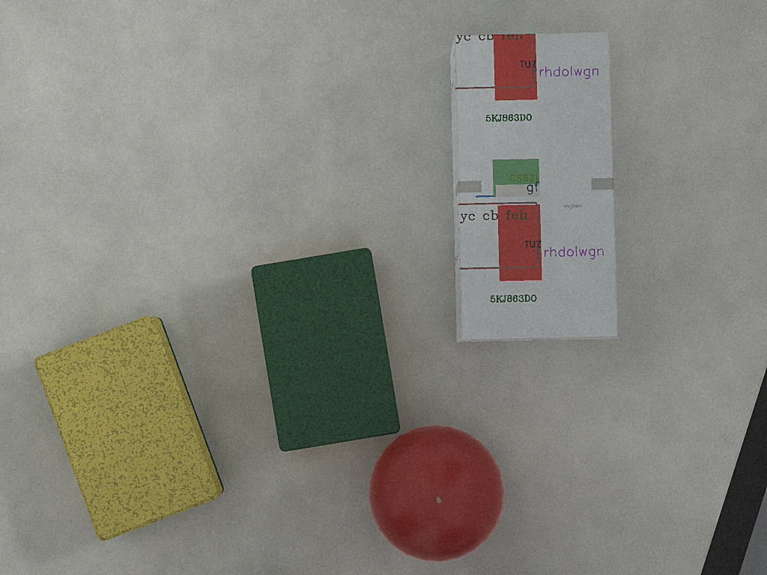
Input: Could you estimate how far the sponge at (129, 427) is from the camera?
[A] 189 centimeters
[B] 82 centimeters
[C] 125 centimeters
Output: B
Input: How far does the camera sit from the surface at (363, 269)?
[A] 596 centimeters
[B] 309 centimeters
[C] 160 centimeters
[D] 83 centimeters
Output: D
Input: Given 190 centimeters, is the box at (533, 187) nearer the camera than that?
[A] Yes
[B] No
Output: A
